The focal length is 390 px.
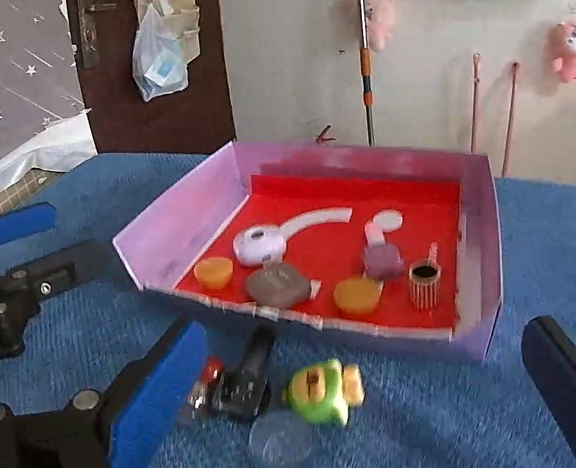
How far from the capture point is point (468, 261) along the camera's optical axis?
0.33 m

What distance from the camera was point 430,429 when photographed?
211 millimetres

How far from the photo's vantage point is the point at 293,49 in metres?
1.44

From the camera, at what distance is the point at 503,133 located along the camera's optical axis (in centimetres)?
128.3

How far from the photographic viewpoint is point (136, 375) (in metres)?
0.08

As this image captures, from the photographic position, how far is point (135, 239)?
0.35 meters

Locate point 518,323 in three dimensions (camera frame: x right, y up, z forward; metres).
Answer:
(0.181, -0.076, 0.261)

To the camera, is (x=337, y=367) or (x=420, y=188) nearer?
(x=337, y=367)

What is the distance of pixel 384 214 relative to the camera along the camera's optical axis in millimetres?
411

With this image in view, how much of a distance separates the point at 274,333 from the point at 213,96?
4.775 ft

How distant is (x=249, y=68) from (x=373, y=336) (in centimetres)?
154.8

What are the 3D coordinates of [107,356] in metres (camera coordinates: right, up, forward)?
(-0.166, -0.109, 0.304)

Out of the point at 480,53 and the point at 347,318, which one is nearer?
the point at 347,318

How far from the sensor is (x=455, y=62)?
1.21 m

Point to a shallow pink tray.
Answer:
(478, 250)

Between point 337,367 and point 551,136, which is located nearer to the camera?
point 337,367

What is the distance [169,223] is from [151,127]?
3.203ft

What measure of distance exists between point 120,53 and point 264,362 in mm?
1112
